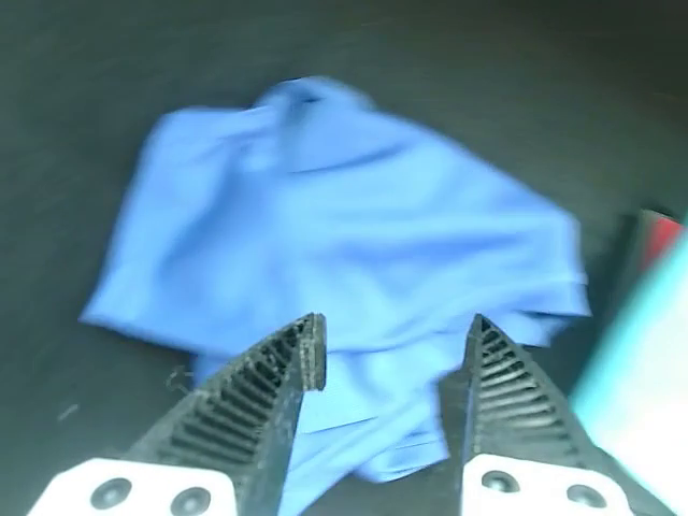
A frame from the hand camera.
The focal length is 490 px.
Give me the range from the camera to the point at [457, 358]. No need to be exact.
~10 in
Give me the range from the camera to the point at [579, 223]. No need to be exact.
~11 in
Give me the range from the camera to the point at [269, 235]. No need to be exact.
~10 in
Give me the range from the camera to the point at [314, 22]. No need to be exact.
~10 in
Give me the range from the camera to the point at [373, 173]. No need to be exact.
~10 in
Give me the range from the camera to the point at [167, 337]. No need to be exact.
~10 in
